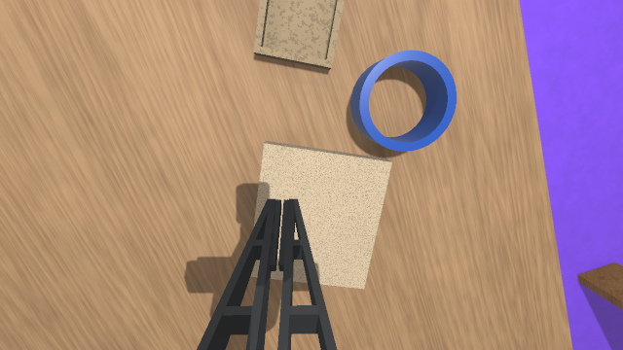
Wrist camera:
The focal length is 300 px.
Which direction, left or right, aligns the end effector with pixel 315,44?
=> Right
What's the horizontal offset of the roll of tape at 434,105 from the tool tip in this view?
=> Right 5.6 inches
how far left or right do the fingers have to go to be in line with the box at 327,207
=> Right 1.2 inches
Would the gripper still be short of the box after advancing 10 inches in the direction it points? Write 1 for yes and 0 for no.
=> 0
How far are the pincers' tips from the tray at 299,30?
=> 9.8 inches
